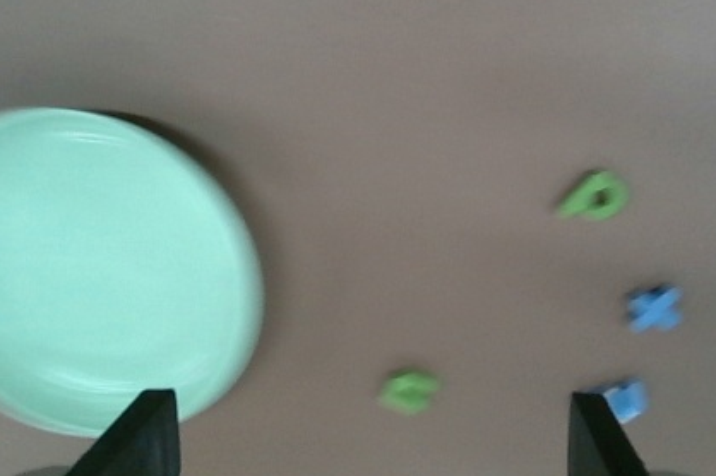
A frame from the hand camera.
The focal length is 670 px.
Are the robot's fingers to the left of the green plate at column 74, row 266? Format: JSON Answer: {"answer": false}
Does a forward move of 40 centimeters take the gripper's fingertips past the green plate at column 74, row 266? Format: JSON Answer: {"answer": true}
